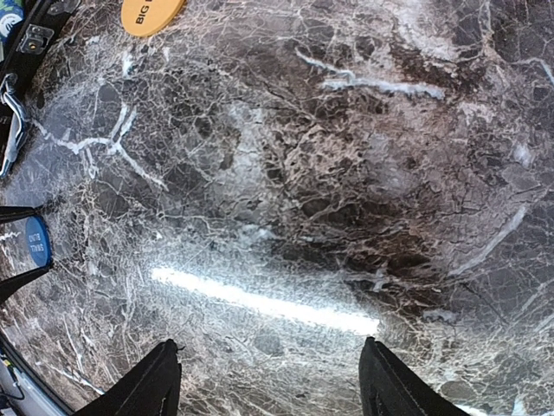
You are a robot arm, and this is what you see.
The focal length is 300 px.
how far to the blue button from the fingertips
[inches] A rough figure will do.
9 inches.
